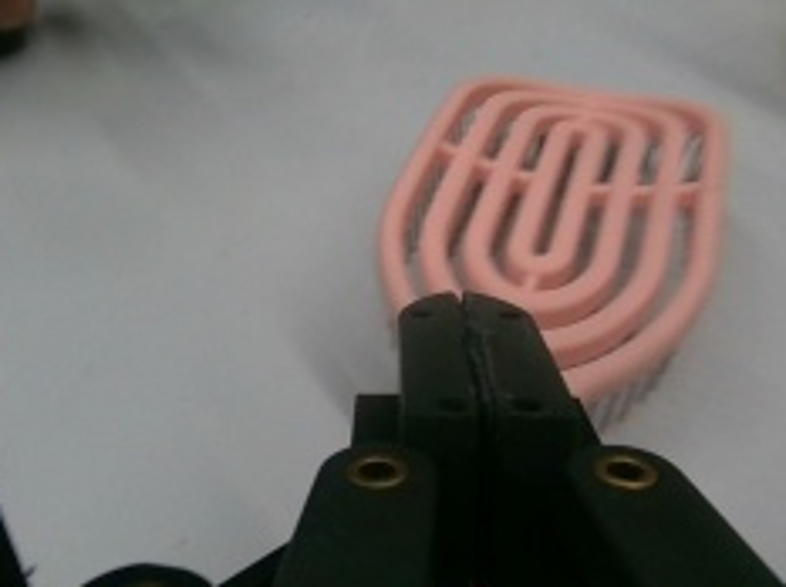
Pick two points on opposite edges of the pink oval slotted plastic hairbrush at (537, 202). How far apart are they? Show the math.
Physical size ~ 8.2 cm
Edges: (422, 138), (705, 296)
Size in pixels = sqrt((705 - 422)**2 + (296 - 138)**2) = 324 px
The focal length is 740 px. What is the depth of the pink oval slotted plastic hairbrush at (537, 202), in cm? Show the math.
Distance from the camera = focal length * physical size / size in pixels = 740 * 8.2 / 324 = 18.7 cm
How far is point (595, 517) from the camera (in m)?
0.067
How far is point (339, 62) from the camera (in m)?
0.281
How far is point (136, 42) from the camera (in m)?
0.294
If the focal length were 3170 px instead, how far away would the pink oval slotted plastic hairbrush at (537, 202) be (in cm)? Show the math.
Distance from the camera = focal length * physical size / size in pixels = 3170 * 8.2 / 324 = 80.2 cm
